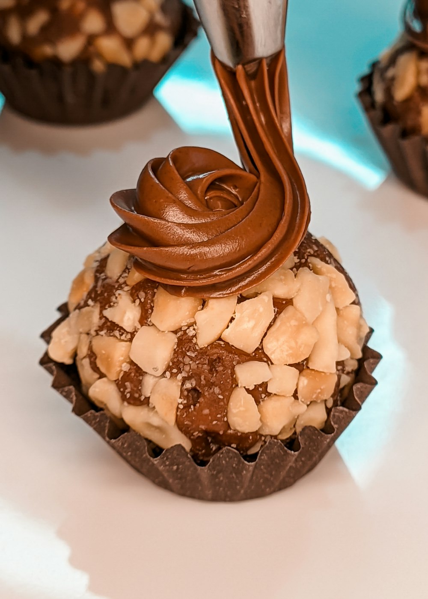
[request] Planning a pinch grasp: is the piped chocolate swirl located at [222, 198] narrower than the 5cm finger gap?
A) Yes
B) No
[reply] A)
